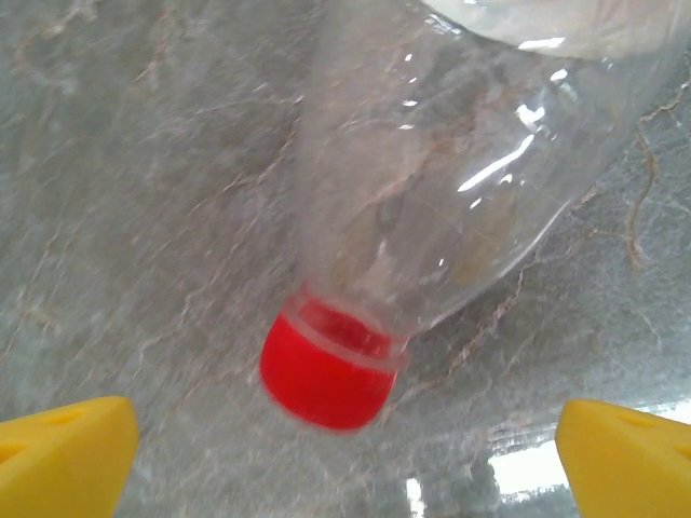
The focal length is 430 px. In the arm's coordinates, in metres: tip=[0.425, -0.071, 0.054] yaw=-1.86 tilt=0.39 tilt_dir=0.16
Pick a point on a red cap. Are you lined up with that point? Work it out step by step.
Red cap: at (313, 372)
Going straight down, the gripper lands at: (345, 417)
Gap right in the picture ≈ -0.005 m
Gap up in the picture ≈ 0.012 m
Picture right, in the arm's axes = (cos(yaw), sin(yaw)) = (cos(-1.86), sin(-1.86)) = (-0.285, -0.958)
Picture up, in the arm's axes = (-sin(yaw), cos(yaw)) = (0.958, -0.285)
Move = gap right · picture right + gap up · picture up = -0.005 · (-0.285, -0.958) + 0.012 · (0.958, -0.285) = (0.013, 0.001) m
Target = tip + move = (0.425, -0.071) + (0.013, 0.001) = (0.438, -0.070) m
Length of the move = √(0.013² + 0.001²) = 0.013 m
Lined up (within 0.02 m)? 0.013 < 0.02, so yes
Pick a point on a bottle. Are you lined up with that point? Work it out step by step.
Bottle: at (449, 139)
Going straight down, the gripper lands at: (345, 417)
Gap right in the picture ≈ 0.025 m
Gap up in the picture ≈ 0.065 m
Picture right, in the arm's axes = (cos(yaw), sin(yaw)) = (cos(-1.86), sin(-1.86)) = (-0.285, -0.958)
Picture up, in the arm's axes = (-sin(yaw), cos(yaw)) = (0.958, -0.285)
Move = gap right · picture right + gap up · picture up = 0.025 · (-0.285, -0.958) + 0.065 · (0.958, -0.285) = (0.055, -0.042) m
Target = tip + move = (0.425, -0.071) + (0.055, -0.042) = (0.480, -0.113) m
Length of the move = √(0.055² + (-0.042)²) = 0.069 m
Lined up (within 0.02 m)? 0.069 ≥ 0.02, so no
